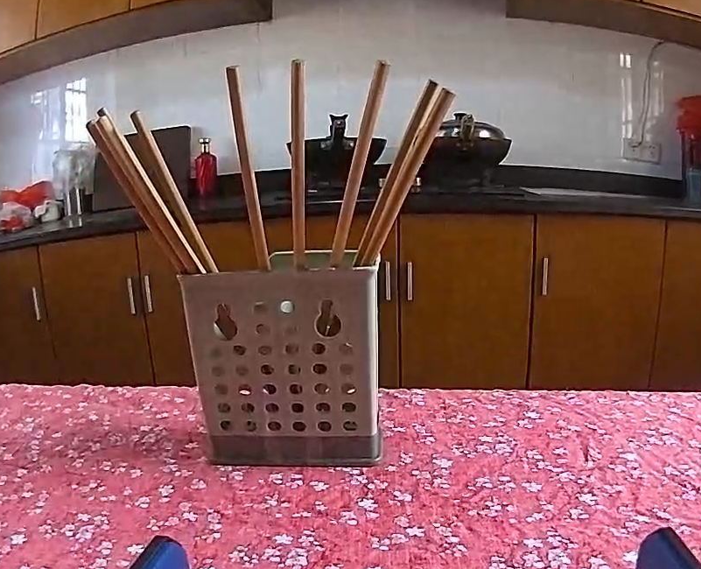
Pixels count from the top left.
Find the depth of pixel (x=107, y=102). Give it in feet. Just the number.
6.7
the depth at pixel (x=638, y=481) (feet)? Just the number.
1.1
Pixel (x=287, y=128) or pixel (x=261, y=421): which one is nearer the camera?
pixel (x=261, y=421)
what is distance of pixel (x=672, y=200) to the camera
Give it in feet. Just the number.
5.8
Distance of pixel (x=62, y=441) from camera < 2.9 feet?
Yes.
Estimate the camera's range to pixel (x=635, y=99). Give it in feet. Just the number.
6.2
